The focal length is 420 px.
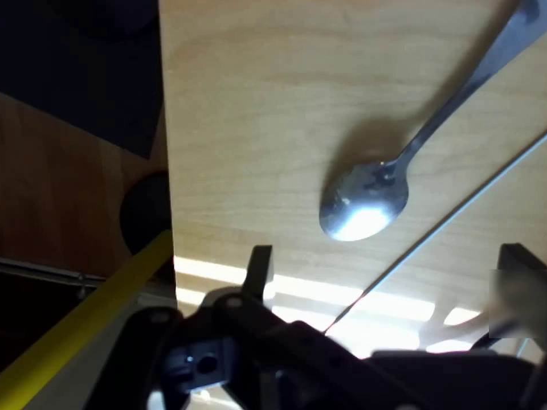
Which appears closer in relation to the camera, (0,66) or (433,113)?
(433,113)

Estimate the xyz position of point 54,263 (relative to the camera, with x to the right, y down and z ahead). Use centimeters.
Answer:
(-70.2, 18.9, 141.3)

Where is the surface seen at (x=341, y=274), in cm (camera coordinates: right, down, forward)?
(4.5, 4.6, 27.4)

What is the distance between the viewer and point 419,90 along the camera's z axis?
216 millimetres

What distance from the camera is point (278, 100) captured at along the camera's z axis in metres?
0.24

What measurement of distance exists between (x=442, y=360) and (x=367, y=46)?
16.9 centimetres

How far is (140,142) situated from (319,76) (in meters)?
0.97

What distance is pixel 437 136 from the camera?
8.81 inches

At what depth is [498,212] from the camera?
233 millimetres

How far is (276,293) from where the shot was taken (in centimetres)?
29.2

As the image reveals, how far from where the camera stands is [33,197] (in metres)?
1.31

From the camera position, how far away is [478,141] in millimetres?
220

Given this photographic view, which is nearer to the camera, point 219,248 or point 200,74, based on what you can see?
point 200,74

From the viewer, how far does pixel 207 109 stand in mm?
248

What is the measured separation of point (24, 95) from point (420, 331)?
3.915ft

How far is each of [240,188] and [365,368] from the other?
19.2 centimetres

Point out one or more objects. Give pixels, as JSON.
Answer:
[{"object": "thin pale wire", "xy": [483, 188]}]

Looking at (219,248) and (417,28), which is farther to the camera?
(219,248)
